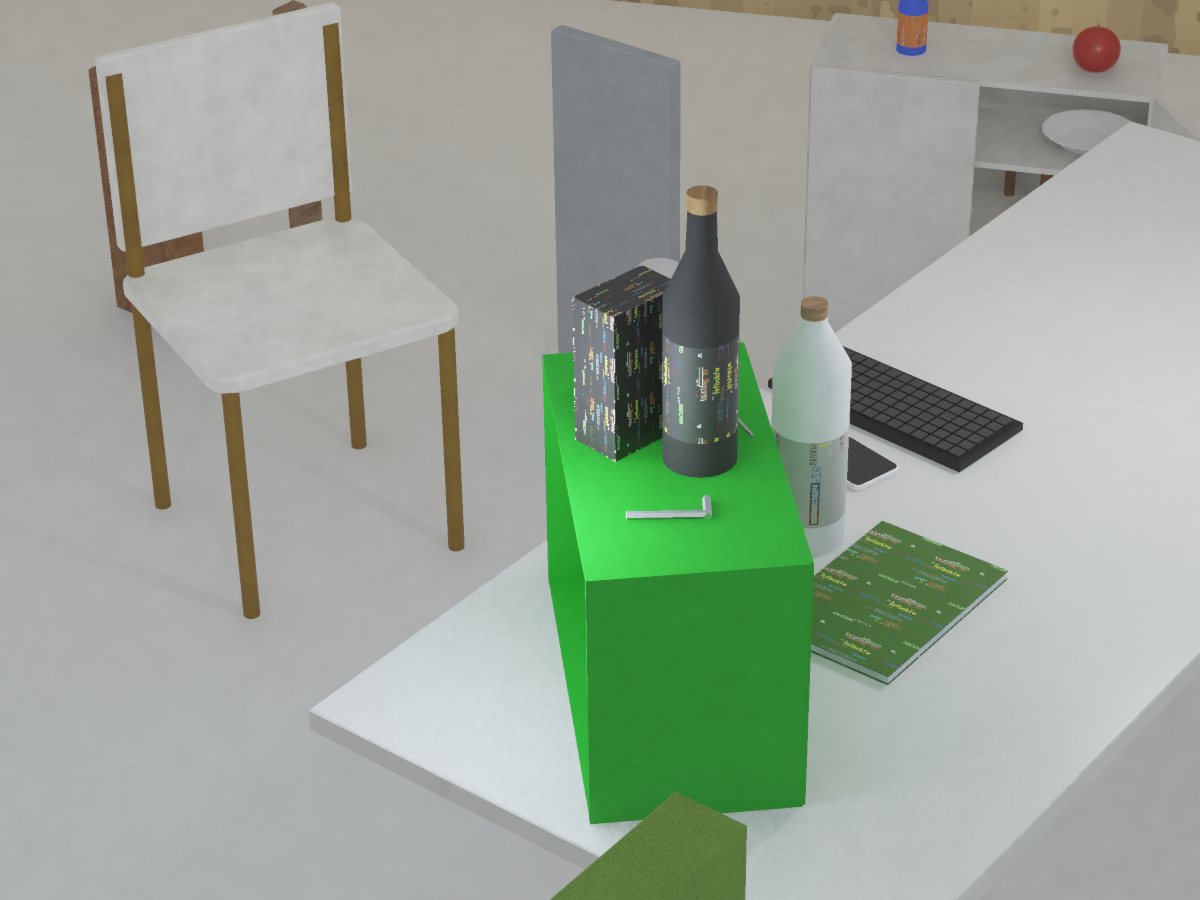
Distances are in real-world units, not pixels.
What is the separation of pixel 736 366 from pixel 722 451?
0.300ft

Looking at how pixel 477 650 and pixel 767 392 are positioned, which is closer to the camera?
pixel 477 650

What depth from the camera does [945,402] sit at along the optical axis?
11.187 ft

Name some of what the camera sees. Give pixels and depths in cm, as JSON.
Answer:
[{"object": "keyboard", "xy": [923, 415], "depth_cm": 338.4}, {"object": "bottle", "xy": [814, 423], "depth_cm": 306.0}]

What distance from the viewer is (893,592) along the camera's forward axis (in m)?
3.075

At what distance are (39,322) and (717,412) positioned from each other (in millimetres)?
2902

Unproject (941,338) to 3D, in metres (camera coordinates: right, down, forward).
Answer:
(0.446, -0.146, 3.578)

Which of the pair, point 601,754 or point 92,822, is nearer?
point 601,754

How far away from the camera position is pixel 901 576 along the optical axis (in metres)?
3.101

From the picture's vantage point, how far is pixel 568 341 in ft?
16.693

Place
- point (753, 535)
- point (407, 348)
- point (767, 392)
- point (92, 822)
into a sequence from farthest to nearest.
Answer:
point (407, 348) → point (92, 822) → point (767, 392) → point (753, 535)

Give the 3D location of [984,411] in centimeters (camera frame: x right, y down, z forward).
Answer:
(47.6, -4.8, 339.1)

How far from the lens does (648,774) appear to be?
2.734m

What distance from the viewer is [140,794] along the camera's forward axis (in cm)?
412.1

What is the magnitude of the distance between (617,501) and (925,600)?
50.2 centimetres

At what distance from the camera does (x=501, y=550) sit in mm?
4659

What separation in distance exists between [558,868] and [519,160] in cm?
231.2

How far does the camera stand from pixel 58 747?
13.843 feet
